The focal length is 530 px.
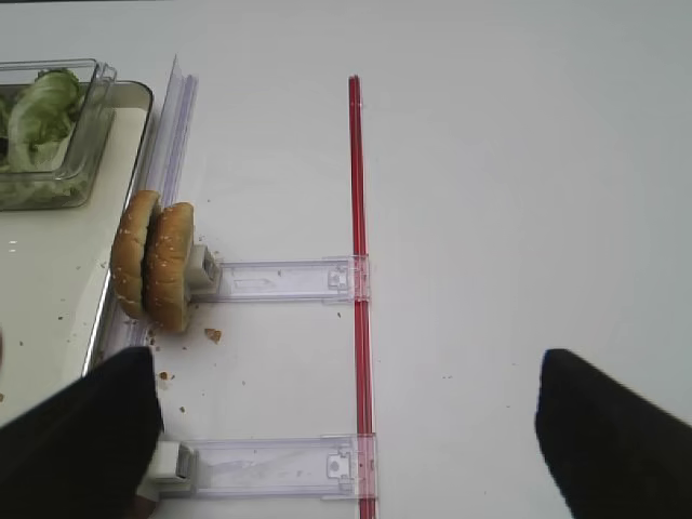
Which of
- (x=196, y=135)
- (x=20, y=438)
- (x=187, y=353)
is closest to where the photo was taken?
(x=20, y=438)

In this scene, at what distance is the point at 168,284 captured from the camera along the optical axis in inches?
13.06

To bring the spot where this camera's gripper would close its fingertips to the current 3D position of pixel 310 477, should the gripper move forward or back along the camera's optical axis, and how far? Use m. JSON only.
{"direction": "forward", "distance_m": 0.217}

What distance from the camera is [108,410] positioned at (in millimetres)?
97

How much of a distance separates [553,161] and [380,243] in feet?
0.586

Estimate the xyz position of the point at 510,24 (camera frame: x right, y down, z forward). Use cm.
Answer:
(17.6, -23.7, 57.7)

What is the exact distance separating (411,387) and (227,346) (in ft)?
0.442

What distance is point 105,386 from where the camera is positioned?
0.097m

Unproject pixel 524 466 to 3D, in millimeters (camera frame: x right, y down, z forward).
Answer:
(112, 143, 339)

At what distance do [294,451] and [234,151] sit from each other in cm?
26.8

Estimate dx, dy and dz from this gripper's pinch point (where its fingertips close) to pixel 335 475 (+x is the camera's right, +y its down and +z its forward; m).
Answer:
(-0.008, 0.114, 0.217)

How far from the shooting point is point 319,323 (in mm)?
392

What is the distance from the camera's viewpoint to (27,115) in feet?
1.438

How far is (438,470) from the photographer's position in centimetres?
33.8

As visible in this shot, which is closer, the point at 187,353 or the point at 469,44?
the point at 187,353

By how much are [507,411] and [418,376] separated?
6.2 centimetres

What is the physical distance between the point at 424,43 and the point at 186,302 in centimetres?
37.0

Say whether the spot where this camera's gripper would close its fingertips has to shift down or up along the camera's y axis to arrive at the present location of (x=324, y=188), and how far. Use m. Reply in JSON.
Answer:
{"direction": "up", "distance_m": 0.080}

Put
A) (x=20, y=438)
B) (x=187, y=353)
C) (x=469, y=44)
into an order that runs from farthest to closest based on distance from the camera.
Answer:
(x=469, y=44)
(x=187, y=353)
(x=20, y=438)

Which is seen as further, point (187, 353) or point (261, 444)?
point (187, 353)

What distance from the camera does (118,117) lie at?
1.660ft

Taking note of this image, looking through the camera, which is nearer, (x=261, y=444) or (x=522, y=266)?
(x=261, y=444)

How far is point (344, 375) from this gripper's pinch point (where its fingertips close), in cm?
25.8

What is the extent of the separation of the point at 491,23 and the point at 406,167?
227 mm

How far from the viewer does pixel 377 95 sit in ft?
1.709

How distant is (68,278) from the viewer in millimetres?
412

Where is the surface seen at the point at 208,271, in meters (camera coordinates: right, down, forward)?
(-0.104, 0.021, 0.389)
